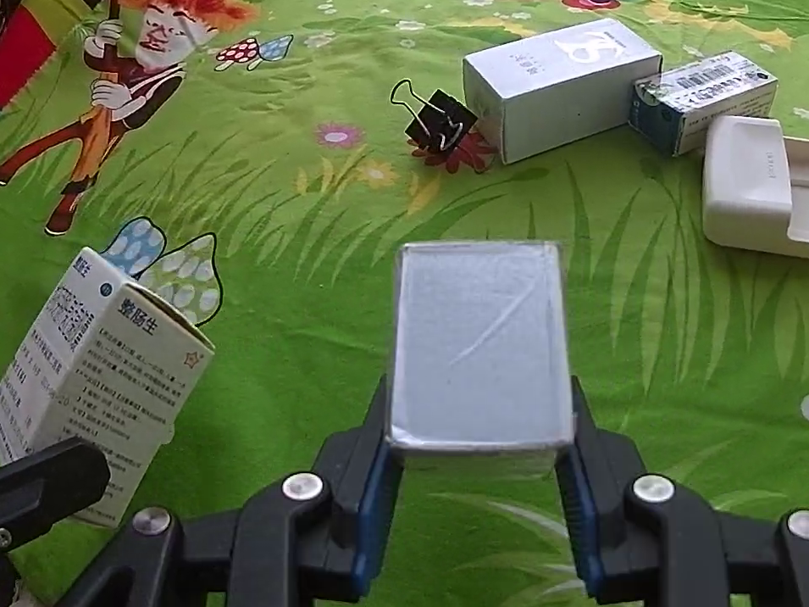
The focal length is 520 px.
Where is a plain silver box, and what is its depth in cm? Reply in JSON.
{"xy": [478, 349], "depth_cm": 9.5}
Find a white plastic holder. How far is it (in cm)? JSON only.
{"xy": [782, 201], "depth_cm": 17.0}
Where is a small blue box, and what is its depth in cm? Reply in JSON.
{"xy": [706, 99], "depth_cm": 20.5}
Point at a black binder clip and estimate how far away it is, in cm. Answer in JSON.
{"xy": [440, 125], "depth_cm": 22.1}
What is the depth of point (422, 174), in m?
0.229
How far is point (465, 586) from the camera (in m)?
0.128
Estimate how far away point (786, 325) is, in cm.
16.7
